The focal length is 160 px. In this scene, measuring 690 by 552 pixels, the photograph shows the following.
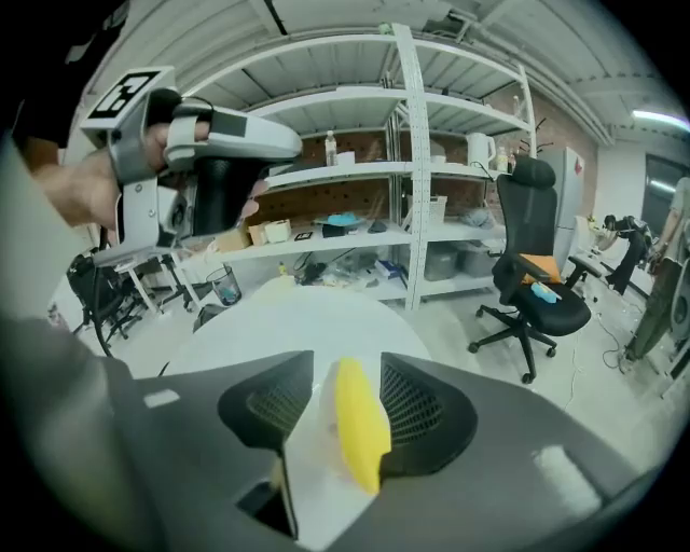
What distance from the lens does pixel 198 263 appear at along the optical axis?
1014mm

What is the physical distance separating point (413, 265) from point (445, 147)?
1.219 meters

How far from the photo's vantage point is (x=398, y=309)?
47.18 inches

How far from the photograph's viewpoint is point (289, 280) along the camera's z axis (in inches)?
42.41

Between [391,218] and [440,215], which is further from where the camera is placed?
[391,218]

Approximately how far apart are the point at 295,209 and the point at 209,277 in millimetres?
977

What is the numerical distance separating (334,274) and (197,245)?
1.834 m

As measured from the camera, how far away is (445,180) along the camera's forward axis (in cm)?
127.2

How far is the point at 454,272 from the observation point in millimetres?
1199

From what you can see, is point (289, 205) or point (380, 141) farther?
point (289, 205)

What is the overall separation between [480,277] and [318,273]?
4.536ft

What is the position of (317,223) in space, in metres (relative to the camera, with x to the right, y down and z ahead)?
(-0.281, -0.470, 1.508)

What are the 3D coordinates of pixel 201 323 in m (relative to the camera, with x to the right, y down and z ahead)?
(-1.202, 0.424, 1.041)

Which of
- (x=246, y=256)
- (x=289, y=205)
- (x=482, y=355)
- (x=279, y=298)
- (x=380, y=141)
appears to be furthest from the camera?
(x=289, y=205)

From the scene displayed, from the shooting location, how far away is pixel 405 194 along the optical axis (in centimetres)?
135.5

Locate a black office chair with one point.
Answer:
(539,290)

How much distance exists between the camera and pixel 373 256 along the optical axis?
59.54 inches

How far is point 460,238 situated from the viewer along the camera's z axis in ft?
3.015
